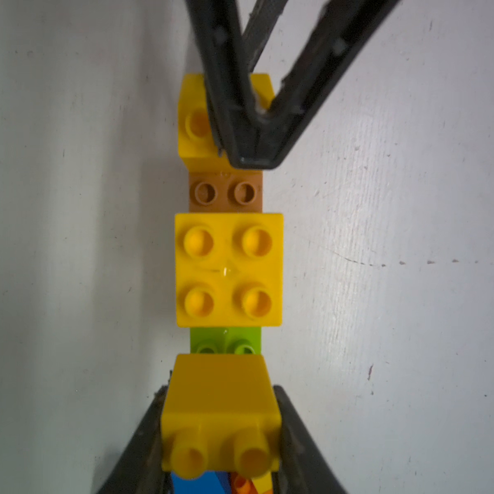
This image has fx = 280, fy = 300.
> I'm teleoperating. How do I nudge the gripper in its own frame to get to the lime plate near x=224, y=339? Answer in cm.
0.1 cm right; 0.9 cm up; 1.8 cm forward
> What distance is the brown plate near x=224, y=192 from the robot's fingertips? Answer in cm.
6.8 cm
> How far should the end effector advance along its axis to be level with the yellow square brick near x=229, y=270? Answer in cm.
1.2 cm
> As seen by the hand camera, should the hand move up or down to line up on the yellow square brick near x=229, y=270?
up
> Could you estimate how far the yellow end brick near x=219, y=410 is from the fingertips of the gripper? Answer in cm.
2.6 cm
